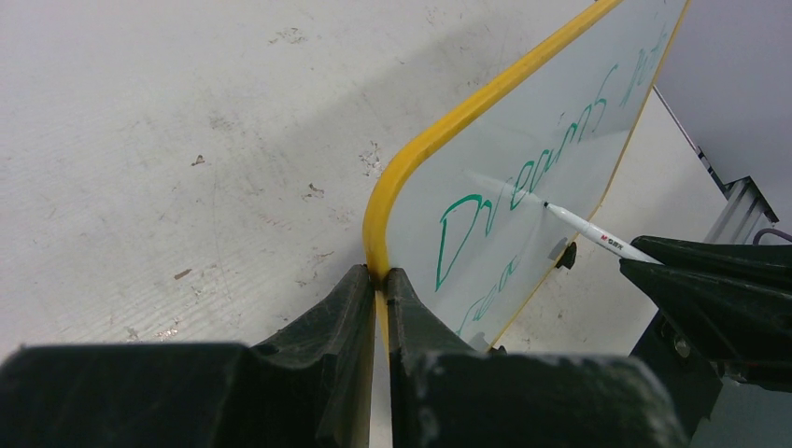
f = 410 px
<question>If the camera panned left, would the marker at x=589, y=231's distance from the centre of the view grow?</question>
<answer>yes</answer>
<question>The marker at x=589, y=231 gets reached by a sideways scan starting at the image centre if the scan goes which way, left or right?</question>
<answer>right</answer>
